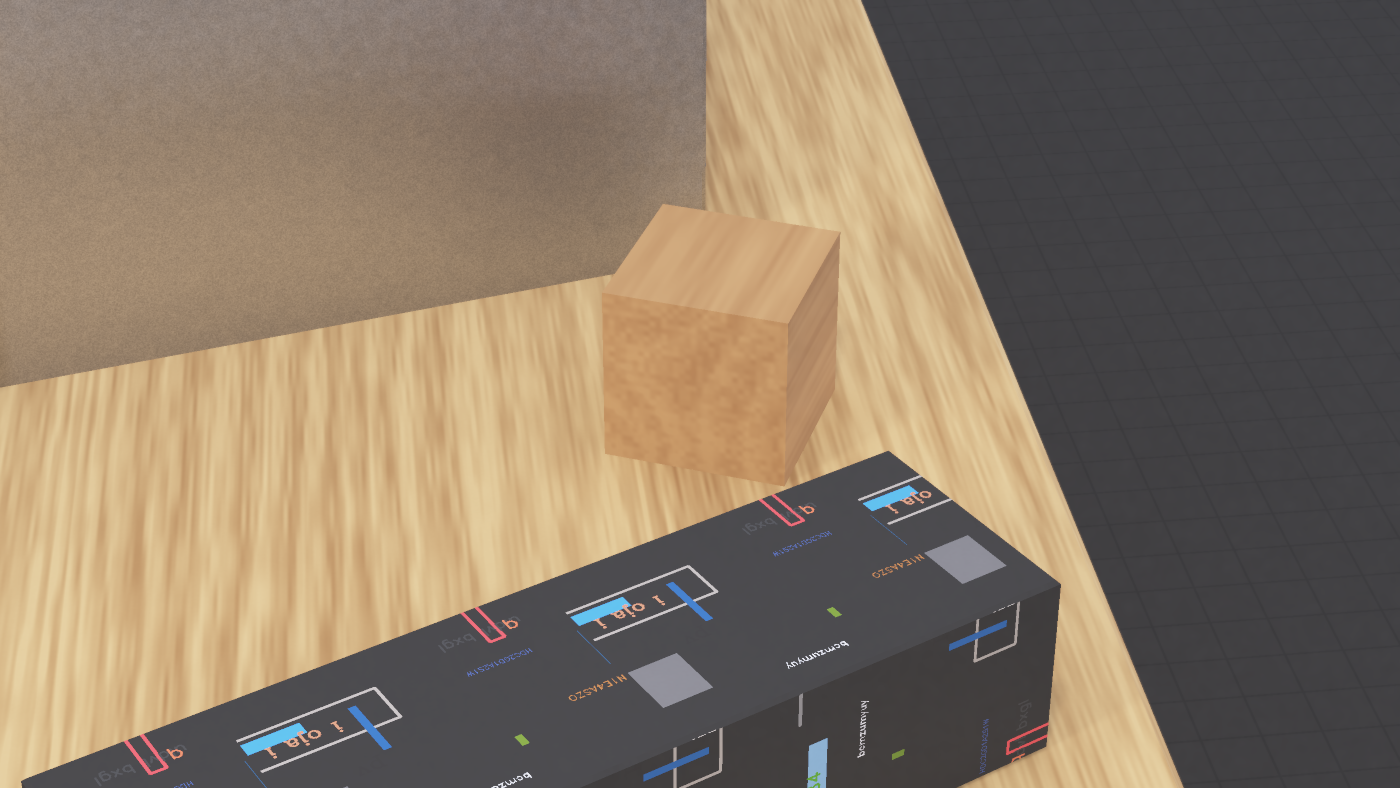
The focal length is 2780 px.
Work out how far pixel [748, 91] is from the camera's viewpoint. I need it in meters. Around 0.755 m
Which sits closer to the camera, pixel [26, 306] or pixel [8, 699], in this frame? Pixel [8, 699]
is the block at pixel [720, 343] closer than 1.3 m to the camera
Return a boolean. True
